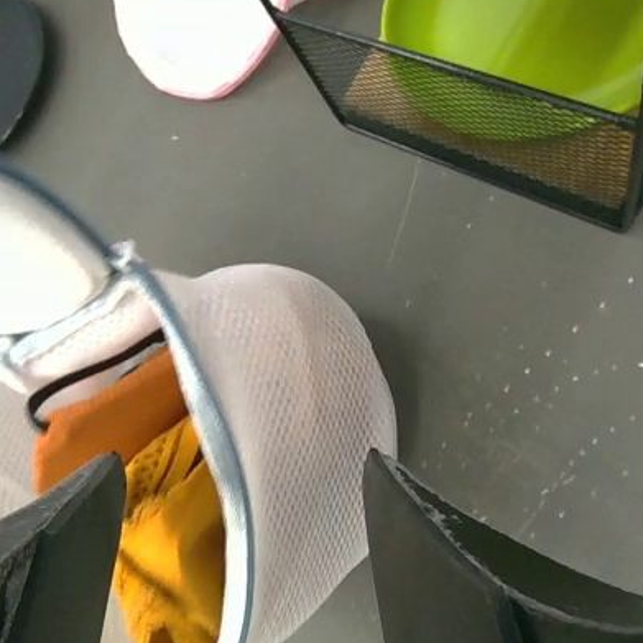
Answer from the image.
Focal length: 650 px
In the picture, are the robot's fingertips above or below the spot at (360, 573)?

The robot's fingertips appear above the spot at (360, 573) in the picture.

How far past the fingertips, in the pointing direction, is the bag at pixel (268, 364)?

It's 6.1 cm.

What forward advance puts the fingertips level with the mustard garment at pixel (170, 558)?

Looks like 0.8 cm.

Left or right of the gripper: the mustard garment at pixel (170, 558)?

Left, that's it.

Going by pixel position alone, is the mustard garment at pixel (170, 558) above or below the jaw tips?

In the photo, the mustard garment at pixel (170, 558) is below the jaw tips.

